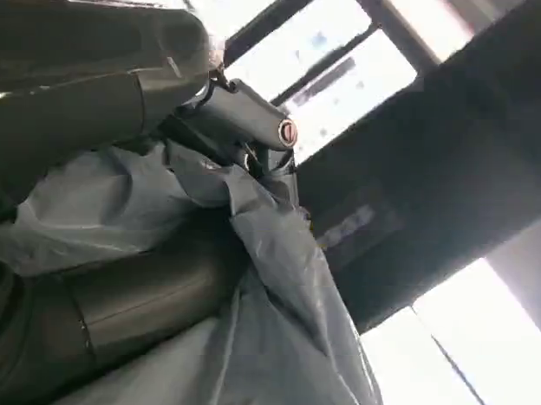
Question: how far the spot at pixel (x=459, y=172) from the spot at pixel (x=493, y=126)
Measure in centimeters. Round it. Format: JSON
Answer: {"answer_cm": 5}

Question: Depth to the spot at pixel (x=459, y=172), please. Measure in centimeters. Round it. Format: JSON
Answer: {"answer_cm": 31}

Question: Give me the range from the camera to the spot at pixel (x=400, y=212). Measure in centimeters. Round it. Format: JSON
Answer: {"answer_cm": 32}

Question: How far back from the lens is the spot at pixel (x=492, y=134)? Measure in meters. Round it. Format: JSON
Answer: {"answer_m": 0.31}

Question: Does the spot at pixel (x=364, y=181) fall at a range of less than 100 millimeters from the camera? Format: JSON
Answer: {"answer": false}

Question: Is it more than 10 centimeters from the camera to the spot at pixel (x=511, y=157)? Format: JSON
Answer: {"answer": true}

